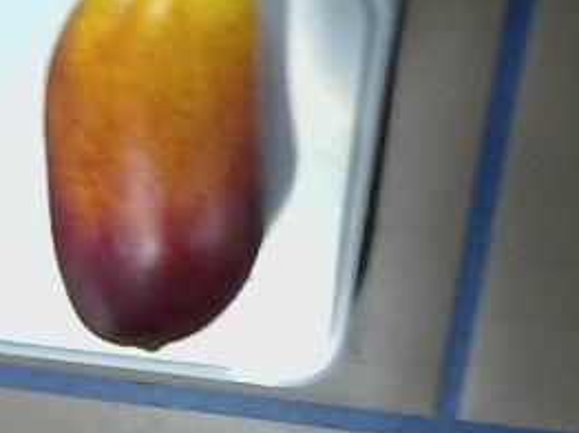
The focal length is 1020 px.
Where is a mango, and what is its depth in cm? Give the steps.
Position in the image: (151, 87)
Edges: (47, 146), (257, 139)
Apparent size = sqrt((257 - 47)^2 + (146 - 139)^2) = 210 px
True size: about 5.7 cm
Distance from the camera = focal length * true size / apparent size = 1020 * 5.7 / 210 = 27.7 cm
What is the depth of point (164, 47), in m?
0.27
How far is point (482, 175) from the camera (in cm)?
36.3
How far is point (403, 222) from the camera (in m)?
0.37
